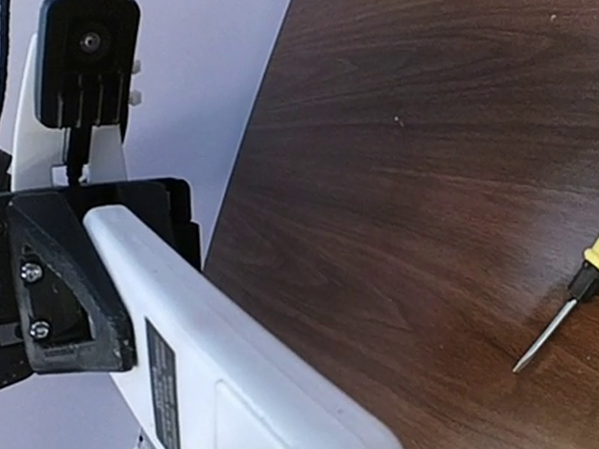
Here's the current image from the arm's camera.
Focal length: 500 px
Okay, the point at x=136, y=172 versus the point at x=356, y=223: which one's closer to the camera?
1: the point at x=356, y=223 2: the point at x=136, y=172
1
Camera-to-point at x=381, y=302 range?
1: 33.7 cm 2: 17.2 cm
1
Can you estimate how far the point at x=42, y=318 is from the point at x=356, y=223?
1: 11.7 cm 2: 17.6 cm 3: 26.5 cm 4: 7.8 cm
3
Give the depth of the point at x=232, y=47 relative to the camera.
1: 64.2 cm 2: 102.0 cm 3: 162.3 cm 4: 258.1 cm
1
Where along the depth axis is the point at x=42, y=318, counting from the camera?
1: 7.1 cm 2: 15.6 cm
2
